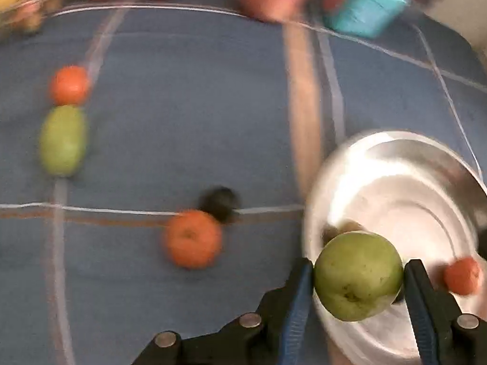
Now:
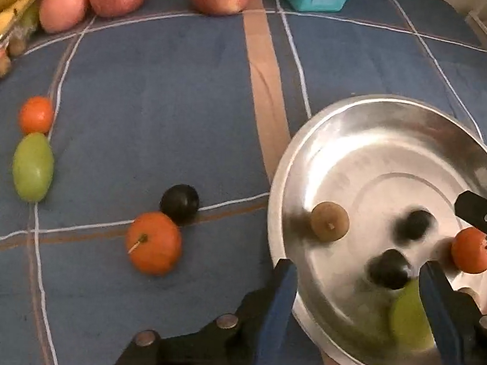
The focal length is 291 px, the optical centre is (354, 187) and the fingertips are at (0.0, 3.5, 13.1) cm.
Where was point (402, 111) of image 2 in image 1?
[423, 150]
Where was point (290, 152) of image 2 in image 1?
[324, 172]
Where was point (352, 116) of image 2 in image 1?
[381, 147]
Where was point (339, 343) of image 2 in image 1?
[353, 344]
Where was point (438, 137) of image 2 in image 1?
[448, 176]
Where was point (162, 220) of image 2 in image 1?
[205, 219]
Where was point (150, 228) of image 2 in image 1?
[194, 225]
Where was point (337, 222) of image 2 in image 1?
[357, 240]
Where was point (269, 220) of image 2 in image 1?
[303, 232]
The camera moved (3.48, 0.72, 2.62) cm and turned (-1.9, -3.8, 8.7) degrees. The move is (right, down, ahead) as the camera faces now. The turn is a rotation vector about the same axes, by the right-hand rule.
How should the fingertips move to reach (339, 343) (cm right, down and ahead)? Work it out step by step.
In image 1: (353, 344)
Lens distortion: significant, but it mostly cancels in the depth
Corrected for the turn = (353, 344) rotated by (1.9, 3.8, -8.7) degrees = (395, 329)
Parallax in x = 395 - 339 = 56 px
Pixels from centre = 395 - 354 = 41 px
Depth = (focal length * move right - pixels from centre * move ahead) / parallax = (291 * 3.48 - 41 * 2.62) / 56 = (1012.68 - 107.42) / 56 = 905.26 / 56 = 16.2 cm
Right of the camera ≈ -0.9 cm
Down from the camera ≈ 9.7 cm
From the fingertips = (right, down, depth) - fingertips = (-0.9, 9.7, 16.2) - (0.0, 3.5, 13.1) = (-0.9, 6.2, 3.1) cm
Between the fingers? no
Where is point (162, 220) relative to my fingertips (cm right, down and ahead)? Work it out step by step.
In image 1: (205, 219)
Lens distortion: too large to triangulate
Estimated depth ≈ 14.1 cm
Right of the camera ≈ -11.1 cm
Down from the camera ≈ 1.9 cm
From the fingertips = (right, down, depth) - fingertips = (-11.1, 1.9, 14.1) - (0.0, 3.5, 13.1) = (-11.1, -1.6, 1.0) cm
Between the fingers? no
